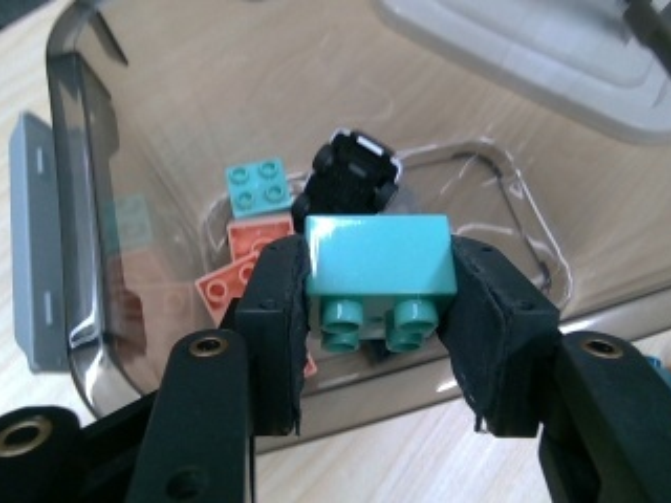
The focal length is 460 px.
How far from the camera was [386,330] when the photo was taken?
0.347 ft

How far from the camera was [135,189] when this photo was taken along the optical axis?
0.169 metres

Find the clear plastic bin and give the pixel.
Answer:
(154, 126)

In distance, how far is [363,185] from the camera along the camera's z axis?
22.6 centimetres

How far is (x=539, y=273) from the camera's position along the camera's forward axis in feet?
0.858

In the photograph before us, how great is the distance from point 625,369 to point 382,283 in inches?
1.78

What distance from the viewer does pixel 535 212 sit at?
0.909ft

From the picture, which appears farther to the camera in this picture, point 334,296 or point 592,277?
point 592,277

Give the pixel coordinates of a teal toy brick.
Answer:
(376, 269)

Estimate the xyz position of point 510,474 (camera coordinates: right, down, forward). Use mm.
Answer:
(86, 109, 221)

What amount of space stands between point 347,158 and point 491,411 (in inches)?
6.54

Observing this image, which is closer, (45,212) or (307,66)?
(45,212)

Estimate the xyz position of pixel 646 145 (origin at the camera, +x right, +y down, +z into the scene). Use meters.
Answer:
(0.208, -0.071, 0.300)

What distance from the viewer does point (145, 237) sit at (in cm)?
16.6

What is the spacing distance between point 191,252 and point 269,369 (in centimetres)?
18.0

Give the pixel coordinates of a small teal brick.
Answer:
(261, 187)

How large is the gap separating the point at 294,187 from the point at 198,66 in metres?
0.118

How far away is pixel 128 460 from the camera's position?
2.51 inches

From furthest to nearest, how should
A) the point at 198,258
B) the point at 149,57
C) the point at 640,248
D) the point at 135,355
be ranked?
the point at 640,248, the point at 198,258, the point at 149,57, the point at 135,355

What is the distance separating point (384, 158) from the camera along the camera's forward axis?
0.723ft
